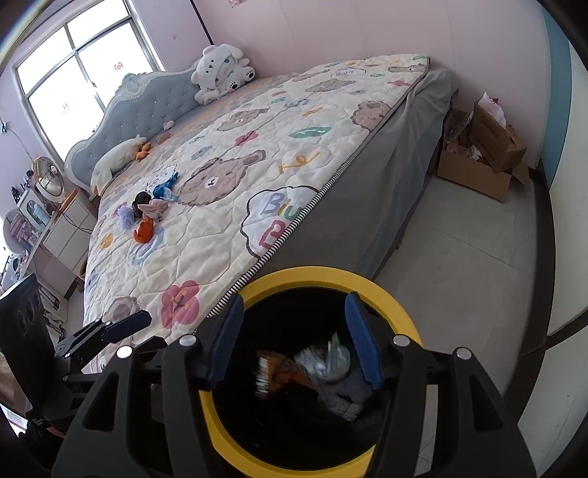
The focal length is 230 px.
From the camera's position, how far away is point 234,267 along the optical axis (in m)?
0.302

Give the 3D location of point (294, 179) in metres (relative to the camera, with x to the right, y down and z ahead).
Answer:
(-0.001, -0.102, 0.382)

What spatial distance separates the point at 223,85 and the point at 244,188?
6.883 ft

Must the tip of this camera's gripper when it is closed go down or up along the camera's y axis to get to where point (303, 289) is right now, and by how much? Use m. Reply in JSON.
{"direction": "down", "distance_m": 0.029}

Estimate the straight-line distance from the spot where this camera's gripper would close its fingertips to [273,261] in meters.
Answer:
0.189

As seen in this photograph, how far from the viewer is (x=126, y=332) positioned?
0.534 feet

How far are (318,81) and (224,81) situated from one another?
1.399 m

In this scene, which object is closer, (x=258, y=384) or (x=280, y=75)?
(x=258, y=384)

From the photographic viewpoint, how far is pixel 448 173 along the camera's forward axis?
3.242 feet

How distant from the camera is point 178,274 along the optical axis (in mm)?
323

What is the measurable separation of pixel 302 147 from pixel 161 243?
34.9cm

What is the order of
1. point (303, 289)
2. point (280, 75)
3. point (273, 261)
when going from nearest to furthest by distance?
1. point (303, 289)
2. point (273, 261)
3. point (280, 75)

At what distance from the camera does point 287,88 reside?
104.3 centimetres

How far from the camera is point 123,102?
1.397 m

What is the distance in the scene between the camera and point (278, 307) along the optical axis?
1.023 feet

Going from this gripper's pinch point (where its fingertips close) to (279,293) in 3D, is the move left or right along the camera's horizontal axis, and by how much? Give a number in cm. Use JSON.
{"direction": "left", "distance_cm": 2.3}

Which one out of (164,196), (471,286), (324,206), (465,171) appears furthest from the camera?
(465,171)

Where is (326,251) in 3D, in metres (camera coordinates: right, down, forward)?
(0.055, 0.022, 0.395)

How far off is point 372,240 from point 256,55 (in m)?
2.192

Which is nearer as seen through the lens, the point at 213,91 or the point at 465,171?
the point at 465,171

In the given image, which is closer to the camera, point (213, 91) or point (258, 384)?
point (258, 384)

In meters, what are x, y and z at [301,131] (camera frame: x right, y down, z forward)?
(0.014, -0.262, 0.512)

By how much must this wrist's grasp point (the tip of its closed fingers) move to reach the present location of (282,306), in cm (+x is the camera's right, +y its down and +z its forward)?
(-2.0, 6.1, 18.3)

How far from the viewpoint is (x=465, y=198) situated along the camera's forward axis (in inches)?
35.50

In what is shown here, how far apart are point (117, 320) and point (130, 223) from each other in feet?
1.099

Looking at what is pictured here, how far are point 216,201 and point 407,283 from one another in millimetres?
702

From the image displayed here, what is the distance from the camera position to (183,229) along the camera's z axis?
389 millimetres
